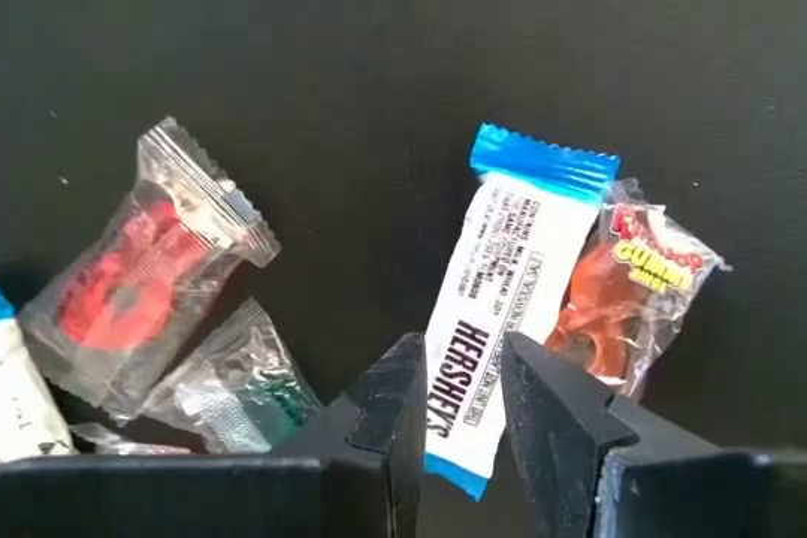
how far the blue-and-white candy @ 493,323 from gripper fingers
9 mm.

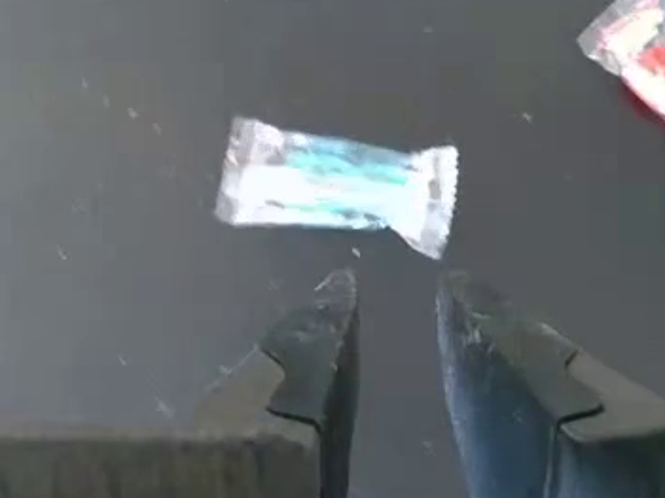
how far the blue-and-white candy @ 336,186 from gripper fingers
109 mm.

